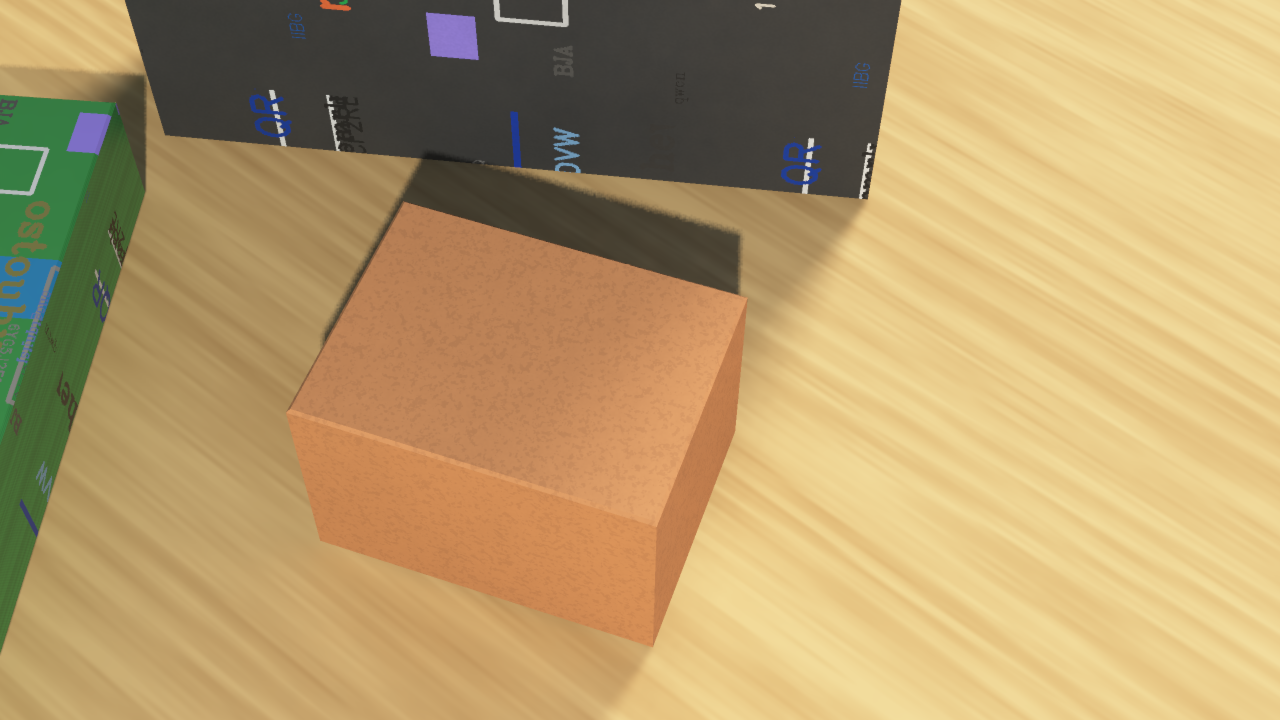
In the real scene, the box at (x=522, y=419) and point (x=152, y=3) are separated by 17.0 cm, point to point.
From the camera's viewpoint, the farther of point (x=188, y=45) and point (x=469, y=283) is point (x=188, y=45).
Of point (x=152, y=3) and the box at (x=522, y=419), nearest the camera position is the box at (x=522, y=419).
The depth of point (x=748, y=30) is 47.1 cm.
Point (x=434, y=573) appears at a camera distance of 44.7 cm.
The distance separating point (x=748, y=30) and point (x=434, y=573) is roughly 15.8 cm.
